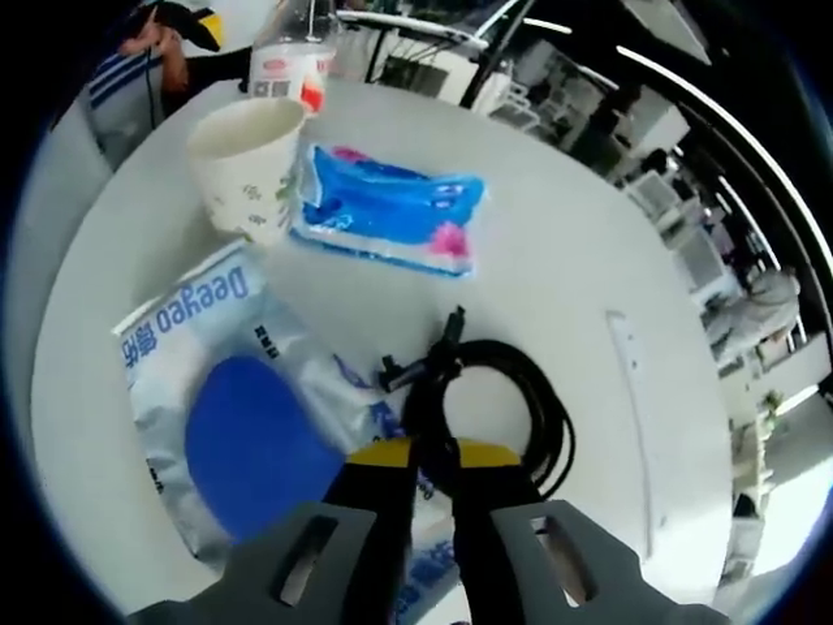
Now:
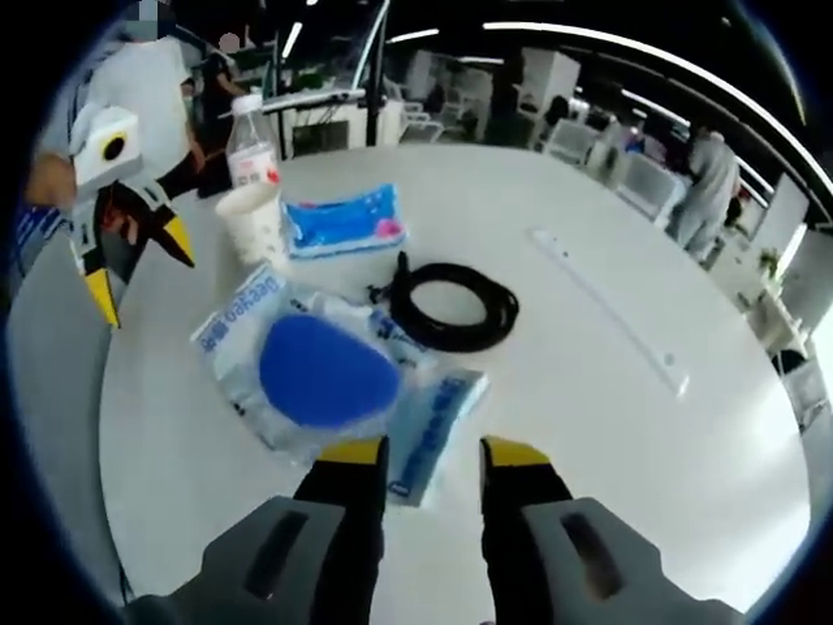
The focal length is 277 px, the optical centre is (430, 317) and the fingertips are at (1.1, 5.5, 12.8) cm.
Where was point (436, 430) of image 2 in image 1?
[409, 606]
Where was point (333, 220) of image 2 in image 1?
[378, 196]
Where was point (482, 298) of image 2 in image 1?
[532, 414]
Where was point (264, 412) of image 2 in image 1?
[187, 499]
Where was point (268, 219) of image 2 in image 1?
[261, 175]
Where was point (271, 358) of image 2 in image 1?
[203, 419]
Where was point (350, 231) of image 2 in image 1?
[395, 224]
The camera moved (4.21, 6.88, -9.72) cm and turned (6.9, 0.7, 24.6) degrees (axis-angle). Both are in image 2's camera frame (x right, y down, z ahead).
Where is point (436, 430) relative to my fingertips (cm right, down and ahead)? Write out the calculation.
Match in image 1: (409, 606)
Lens distortion: too large to triangulate
Depth by eye ~ 15.4 cm
Right of the camera ~ 0.4 cm
Down from the camera ~ 6.7 cm
Offset = (right, down, depth) - fingertips = (0.4, 6.7, 15.4) - (1.1, 5.5, 12.8) = (-0.7, 1.2, 2.6) cm
Between the fingers? no
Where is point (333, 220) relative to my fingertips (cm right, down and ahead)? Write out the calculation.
Match in image 1: (378, 196)
Lens distortion: too large to triangulate
Depth by eye ~ 28.1 cm
Right of the camera ~ -10.8 cm
Down from the camera ~ -10.7 cm
Offset = (right, down, depth) - fingertips = (-10.8, -10.7, 28.1) - (1.1, 5.5, 12.8) = (-11.9, -16.2, 15.3) cm
Between the fingers? no
